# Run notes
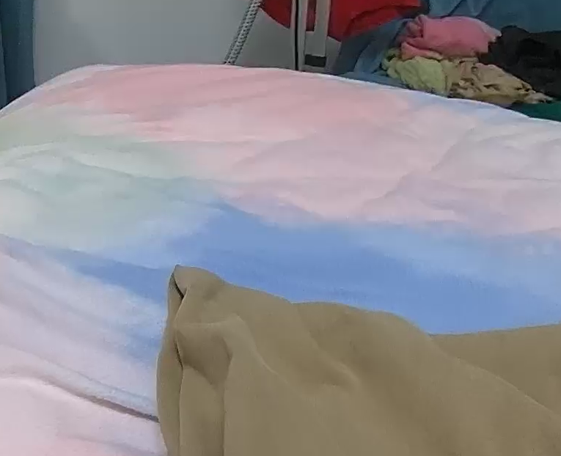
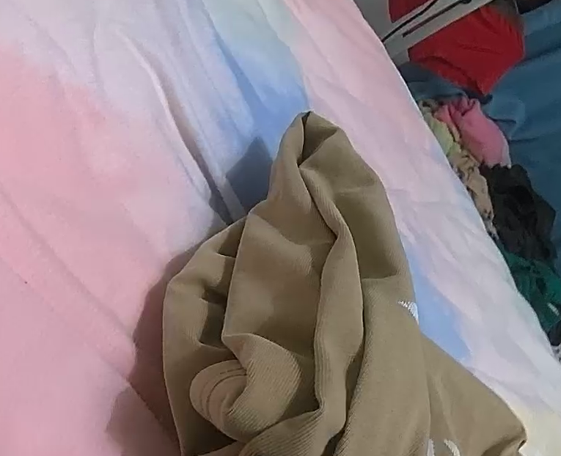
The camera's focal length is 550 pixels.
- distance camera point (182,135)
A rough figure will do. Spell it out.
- Two hundred sixty-nine millimetres.
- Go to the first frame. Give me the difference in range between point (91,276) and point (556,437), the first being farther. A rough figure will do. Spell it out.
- One hundred thirty-two millimetres.
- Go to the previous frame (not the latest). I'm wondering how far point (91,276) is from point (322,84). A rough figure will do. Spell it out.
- Three hundred ninety-seven millimetres.
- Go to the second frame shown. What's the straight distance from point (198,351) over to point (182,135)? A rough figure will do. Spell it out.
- One hundred forty-two millimetres.
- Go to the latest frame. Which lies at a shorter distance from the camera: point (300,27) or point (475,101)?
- Point (300,27).
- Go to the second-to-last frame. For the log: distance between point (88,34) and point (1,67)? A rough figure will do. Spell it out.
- Three hundred eight millimetres.
